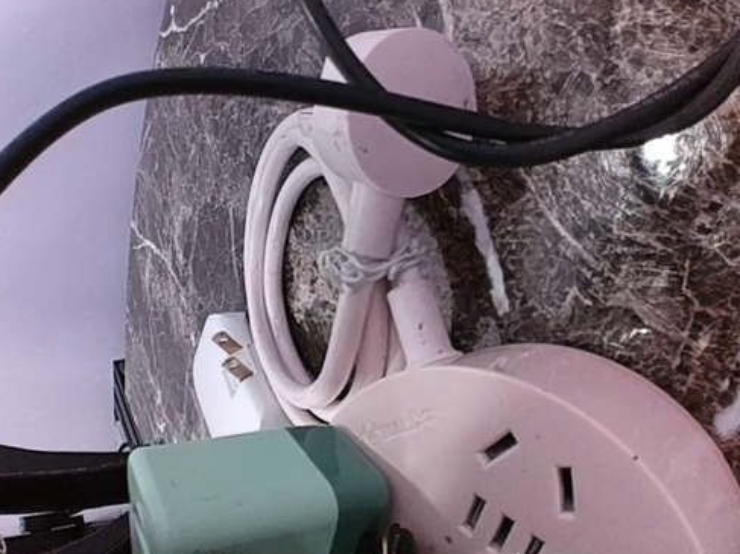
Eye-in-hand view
How far does the surface at (404, 58) lie from the point of view of this shot? (in inches) Number only. Answer: 4.0
From where this photo was taken, how far away is the surface at (221, 252)? (in inches) Number only. Answer: 9.8
Which is nearer to us in this shot, the surface at (211, 474) or the surface at (524, 328)? Answer: surface at (211, 474)
Camera-to-surface at (590, 355) range? (in inches) Number only. Answer: 3.6
How do the surface at (225, 430) and the surface at (655, 424) compare, which is closer to the camera? Answer: surface at (655, 424)
What is the true 3D distance from the surface at (655, 424) to the surface at (590, 355)? (in inches) Number only. Answer: 0.9
